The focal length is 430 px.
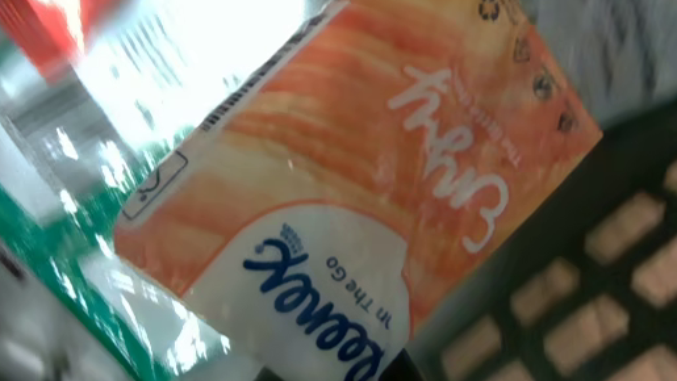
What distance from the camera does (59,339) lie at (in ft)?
0.596

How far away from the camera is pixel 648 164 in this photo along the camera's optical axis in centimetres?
16.4

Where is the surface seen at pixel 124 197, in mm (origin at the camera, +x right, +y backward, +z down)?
(-78, -155, 3)

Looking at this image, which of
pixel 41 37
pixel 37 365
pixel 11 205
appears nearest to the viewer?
pixel 41 37

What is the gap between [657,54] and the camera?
148 millimetres

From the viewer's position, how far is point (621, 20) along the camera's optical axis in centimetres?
14.2

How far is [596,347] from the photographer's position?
0.469 ft

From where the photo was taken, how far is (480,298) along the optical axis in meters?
0.182

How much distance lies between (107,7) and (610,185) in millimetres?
192

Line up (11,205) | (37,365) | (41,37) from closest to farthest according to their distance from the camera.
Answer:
(41,37)
(11,205)
(37,365)

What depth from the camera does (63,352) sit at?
184mm

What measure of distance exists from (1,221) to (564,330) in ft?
0.693

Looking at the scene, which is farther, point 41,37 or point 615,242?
point 615,242

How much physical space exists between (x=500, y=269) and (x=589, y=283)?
0.108 ft

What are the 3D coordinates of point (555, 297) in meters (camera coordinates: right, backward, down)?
(0.082, -0.163, 0.041)

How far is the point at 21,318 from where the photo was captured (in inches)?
6.99

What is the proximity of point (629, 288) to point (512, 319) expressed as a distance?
0.042 m

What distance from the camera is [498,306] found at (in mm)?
176

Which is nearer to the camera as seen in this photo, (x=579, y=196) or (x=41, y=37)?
(x=41, y=37)

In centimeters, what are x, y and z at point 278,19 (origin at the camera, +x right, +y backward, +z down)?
(-2.0, -13.8, -5.6)

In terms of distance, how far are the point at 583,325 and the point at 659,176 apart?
6.4cm
